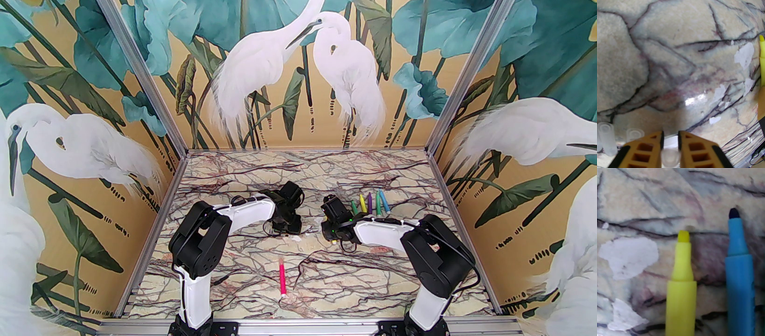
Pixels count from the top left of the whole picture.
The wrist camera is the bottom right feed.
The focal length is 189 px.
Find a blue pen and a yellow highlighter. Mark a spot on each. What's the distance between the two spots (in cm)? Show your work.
Blue pen: pixel (739, 278), depth ~ 8.8 cm
Yellow highlighter: pixel (681, 292), depth ~ 8.6 cm
Difference in the image plane ~ 2.9 cm
Depth difference = 8.8 - 8.6 = 0.2 cm
Straight-line distance = sqrt(difference in the image plane**2 + depth difference**2) = sqrt(2.9**2 + 0.2**2) = 2.9 cm
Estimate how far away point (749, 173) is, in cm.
10.8
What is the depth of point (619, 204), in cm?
11.1
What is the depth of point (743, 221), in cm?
10.4
